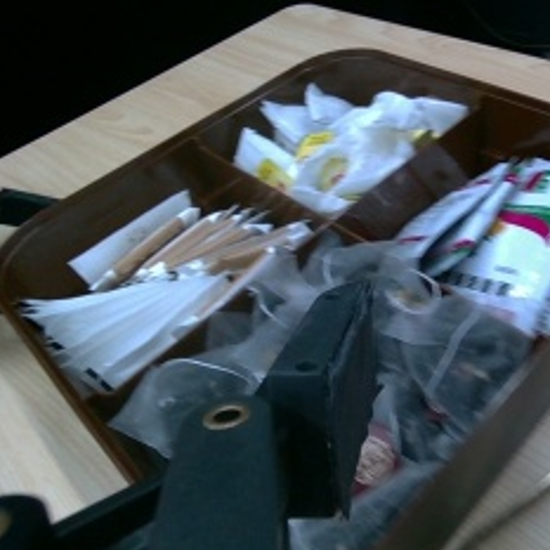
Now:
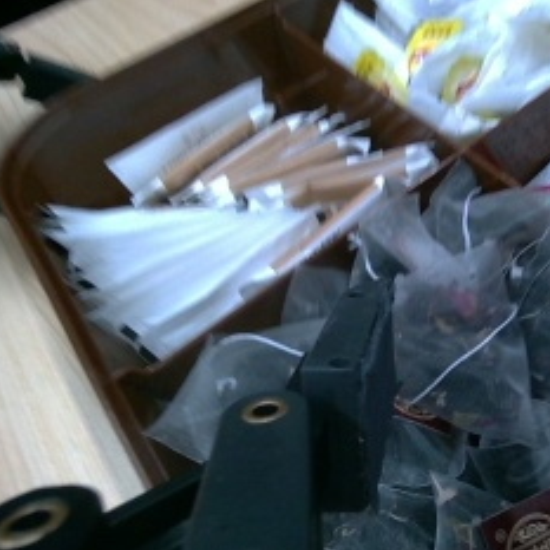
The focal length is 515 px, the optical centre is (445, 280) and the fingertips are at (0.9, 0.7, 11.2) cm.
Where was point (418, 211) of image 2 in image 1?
[297, 265]
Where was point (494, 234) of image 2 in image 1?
[345, 274]
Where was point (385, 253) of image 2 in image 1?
[275, 296]
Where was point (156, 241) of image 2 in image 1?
[109, 309]
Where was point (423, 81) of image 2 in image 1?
[304, 177]
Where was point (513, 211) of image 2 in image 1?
[360, 257]
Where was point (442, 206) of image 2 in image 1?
[314, 261]
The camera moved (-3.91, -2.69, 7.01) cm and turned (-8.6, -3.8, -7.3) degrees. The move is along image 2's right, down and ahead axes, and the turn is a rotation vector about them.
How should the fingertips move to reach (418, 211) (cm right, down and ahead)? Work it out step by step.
Match in image 1: (297, 265)
Lens distortion: small
With the camera's turn undone = (297, 265) rotated by (8.6, 3.8, 7.3) degrees = (339, 171)
Disparity in x = 339 − 418 = -79 px
Pixels from centre = 339 − 445 = -106 px
Depth = (focal length × move right − pixels from centre × move ahead) / disparity = (515 × (-3.91) − (-106) × 7.01) / (-79) = (-2013.65 − (-743.06)) / (-79) = -1270.59 / (-79) = 16.1 cm
Right of the camera = (x − centre x) × depth / focal length = (418 − 445) × 16.1 / 515 = -0.8 cm
Down from the camera = (y − centre y) × depth / focal length = (211 − 280) × 16.1 / 515 = -2.2 cm
Offset = (right, down, depth) − fingertips = (-0.8, -2.2, 16.1) − (0.9, 0.7, 11.2) = (-1.7, -2.9, 4.9) cm
If I closed now, would that point be between the fingertips? no
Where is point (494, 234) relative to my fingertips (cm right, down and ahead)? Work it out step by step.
Match in image 1: (345, 274)
Lens distortion: small
With the camera's turn undone = (345, 274) rotated by (8.6, 3.8, 7.3) degrees = (385, 186)
Disparity in x = 385 − 494 = -109 px
Pixels from centre = 385 − 445 = -60 px
Depth = (focal length × move right − pixels from centre × move ahead) / disparity = (515 × (-3.91) − (-60) × 7.01) / (-109) = (-2013.65 − (-420.6)) / (-109) = -1593.05 / (-109) = 14.6 cm
Right of the camera = (x − centre x) × depth / focal length = (494 − 445) × 14.6 / 515 = 1.4 cm
Down from the camera = (y − centre y) × depth / focal length = (234 − 280) × 14.6 / 515 = -1.3 cm
Offset = (right, down, depth) − fingertips = (1.4, -1.3, 14.6) − (0.9, 0.7, 11.2) = (0.5, -2.0, 3.4) cm
If I closed now, would that point be between the fingertips? no
